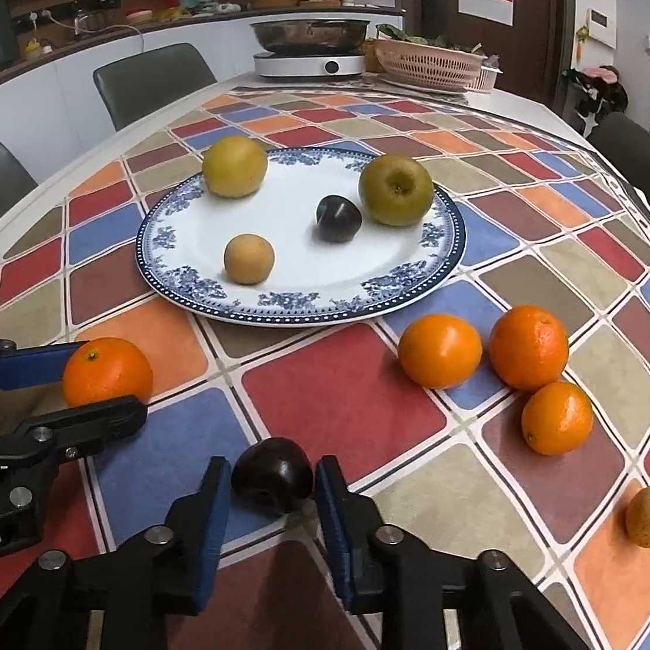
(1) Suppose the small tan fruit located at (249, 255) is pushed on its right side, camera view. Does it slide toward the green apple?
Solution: no
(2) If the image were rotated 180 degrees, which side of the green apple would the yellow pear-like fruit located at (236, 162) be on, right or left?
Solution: right
